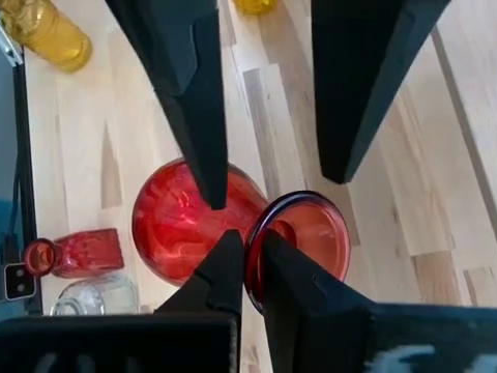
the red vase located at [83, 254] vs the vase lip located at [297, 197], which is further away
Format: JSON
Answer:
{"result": "red vase"}
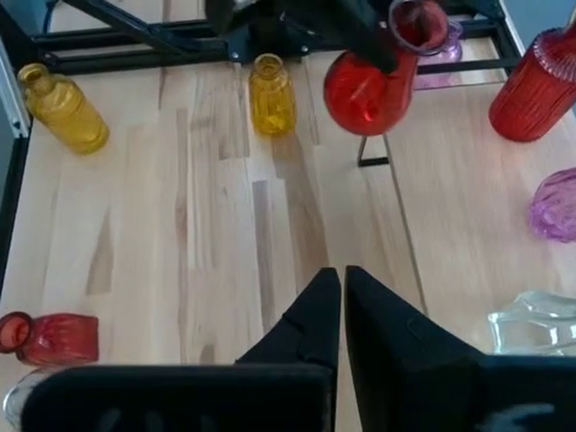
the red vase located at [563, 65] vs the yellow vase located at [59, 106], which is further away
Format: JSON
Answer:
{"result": "yellow vase"}
